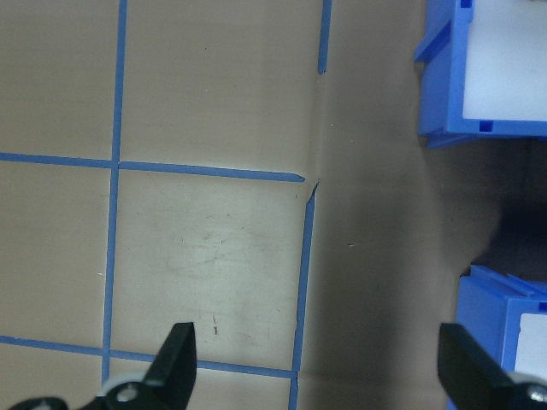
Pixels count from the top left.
the depth at pixel <102, 82>?
18.8 in.

the depth at pixel <248, 225>?
18.5 in.

the depth at pixel <419, 276>?
17.9 in.

the depth at pixel <43, 383>?
20.1 in.

the depth at pixel <430, 28>?
16.4 in.

the depth at pixel <192, 254>?
18.9 in.

depth from camera for pixel <98, 361>
19.8 in.

Q: distance between pixel <248, 225> and pixel <102, 82>?
9.7 in.

